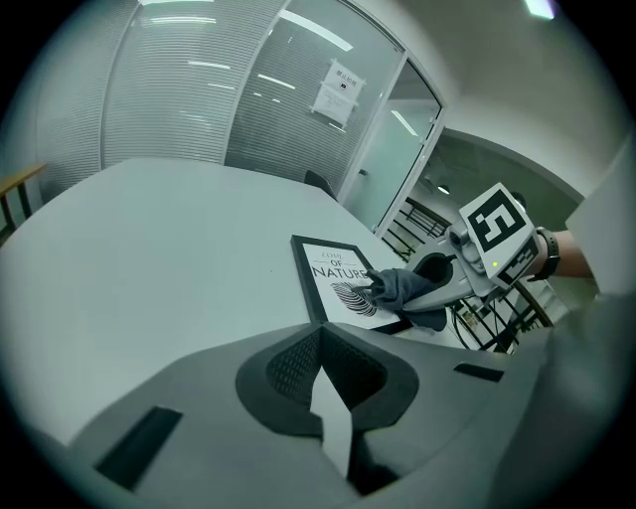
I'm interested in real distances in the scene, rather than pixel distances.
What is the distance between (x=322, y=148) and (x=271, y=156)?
0.454 metres

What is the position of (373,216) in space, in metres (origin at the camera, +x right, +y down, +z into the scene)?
(0.890, -0.593, 2.347)

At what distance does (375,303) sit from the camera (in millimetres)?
214

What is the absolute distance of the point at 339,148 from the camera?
1.238 m

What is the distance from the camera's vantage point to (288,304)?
0.160m

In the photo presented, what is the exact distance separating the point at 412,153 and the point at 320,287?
2.496 m

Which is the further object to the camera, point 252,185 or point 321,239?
point 252,185

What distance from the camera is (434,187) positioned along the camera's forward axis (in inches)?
153.13

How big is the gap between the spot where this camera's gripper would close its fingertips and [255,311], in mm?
75

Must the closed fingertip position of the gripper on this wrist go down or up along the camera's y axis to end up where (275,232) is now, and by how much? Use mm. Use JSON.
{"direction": "up", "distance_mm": 92}

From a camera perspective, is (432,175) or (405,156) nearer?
(405,156)

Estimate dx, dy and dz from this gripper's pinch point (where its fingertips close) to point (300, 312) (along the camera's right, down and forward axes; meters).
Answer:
(-0.028, 0.013, 0.048)

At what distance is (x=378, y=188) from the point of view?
2.225m

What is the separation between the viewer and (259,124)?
86.8 centimetres

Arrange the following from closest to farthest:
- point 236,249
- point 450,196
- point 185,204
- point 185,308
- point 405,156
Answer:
point 185,308 → point 236,249 → point 185,204 → point 405,156 → point 450,196

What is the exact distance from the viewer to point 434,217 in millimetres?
1761

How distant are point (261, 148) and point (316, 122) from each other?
49.5cm

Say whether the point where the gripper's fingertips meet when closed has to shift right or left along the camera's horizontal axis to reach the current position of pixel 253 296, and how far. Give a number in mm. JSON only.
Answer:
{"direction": "left", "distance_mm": 77}

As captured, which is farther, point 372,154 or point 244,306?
point 372,154

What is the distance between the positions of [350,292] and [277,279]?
0.104 meters

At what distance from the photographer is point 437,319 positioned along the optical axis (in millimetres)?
174

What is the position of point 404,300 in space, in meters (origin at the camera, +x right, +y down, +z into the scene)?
(0.120, 0.068, 0.188)

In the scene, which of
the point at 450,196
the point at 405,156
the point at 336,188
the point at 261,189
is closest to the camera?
the point at 261,189

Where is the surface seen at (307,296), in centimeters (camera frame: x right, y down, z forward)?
(-1.3, 5.3, 17.6)

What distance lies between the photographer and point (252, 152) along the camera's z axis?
0.980 meters

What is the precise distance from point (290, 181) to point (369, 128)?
1.156 m

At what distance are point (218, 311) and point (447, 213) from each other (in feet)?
18.803
